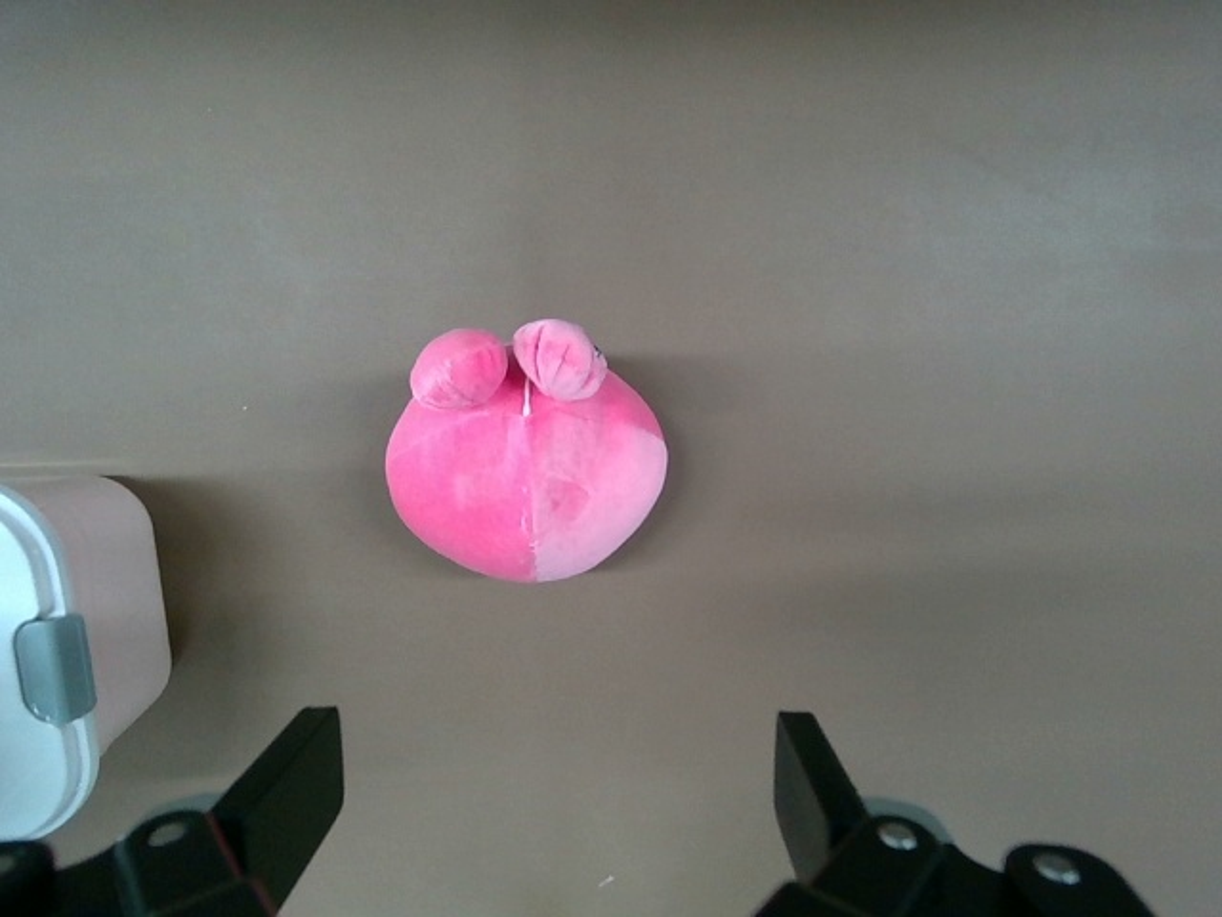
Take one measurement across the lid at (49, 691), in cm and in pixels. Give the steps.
Real size ≈ 19.3 cm
Edge pixels: (49, 528), (49, 831)
Size in pixels = 831 - 528 = 303 px
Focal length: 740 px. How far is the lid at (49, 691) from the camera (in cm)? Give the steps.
Depth = focal length · real size / size in pixels = 740 · 19.3 / 303 = 47.1 cm
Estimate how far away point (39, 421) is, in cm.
57.3
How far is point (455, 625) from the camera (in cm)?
60.2
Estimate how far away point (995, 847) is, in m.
0.635
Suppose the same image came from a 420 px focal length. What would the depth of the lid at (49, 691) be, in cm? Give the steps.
Depth = focal length · real size / size in pixels = 420 · 19.3 / 303 = 26.8 cm
